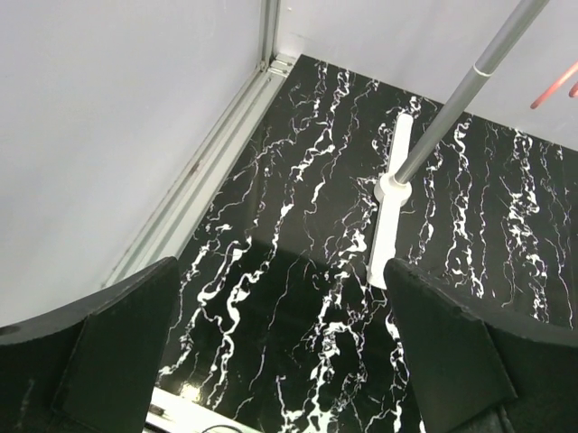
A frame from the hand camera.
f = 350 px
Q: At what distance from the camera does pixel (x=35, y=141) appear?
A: About 31.1 cm.
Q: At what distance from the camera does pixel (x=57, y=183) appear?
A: About 35.5 cm.
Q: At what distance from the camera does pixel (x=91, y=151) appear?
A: About 38.4 cm.
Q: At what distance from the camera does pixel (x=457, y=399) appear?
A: About 8.7 cm.
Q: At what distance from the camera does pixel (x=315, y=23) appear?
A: About 72.1 cm.
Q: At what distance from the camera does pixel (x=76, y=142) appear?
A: About 35.7 cm.
